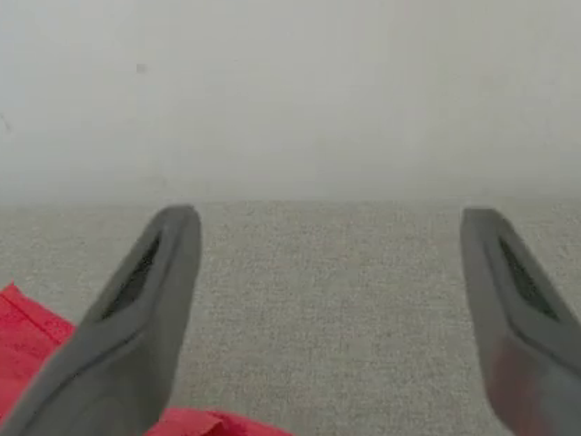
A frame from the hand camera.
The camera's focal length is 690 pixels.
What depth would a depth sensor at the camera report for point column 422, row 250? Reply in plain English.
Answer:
I'd estimate 15.5 in.
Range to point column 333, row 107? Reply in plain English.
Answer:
Point column 333, row 107 sits about 19.6 in away.
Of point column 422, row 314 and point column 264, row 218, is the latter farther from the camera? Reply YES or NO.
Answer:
YES
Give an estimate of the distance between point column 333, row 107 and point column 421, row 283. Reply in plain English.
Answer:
roughly 6.9 in
